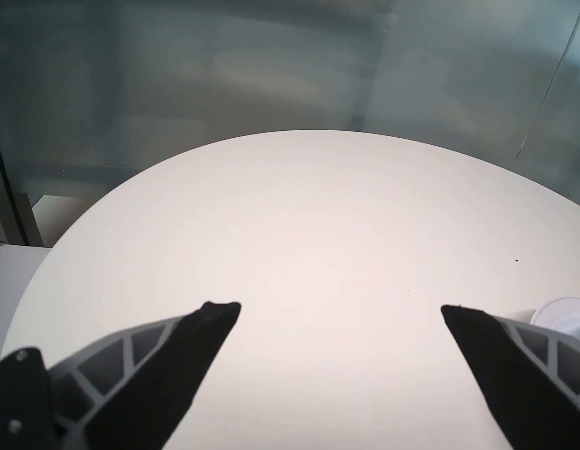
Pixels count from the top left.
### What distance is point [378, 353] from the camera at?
27.5cm.

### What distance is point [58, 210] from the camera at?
100.9cm.

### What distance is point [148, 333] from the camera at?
8.7cm.

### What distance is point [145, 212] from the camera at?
39.6cm.

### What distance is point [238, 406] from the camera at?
23.3cm.

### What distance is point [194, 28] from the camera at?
66.7cm.

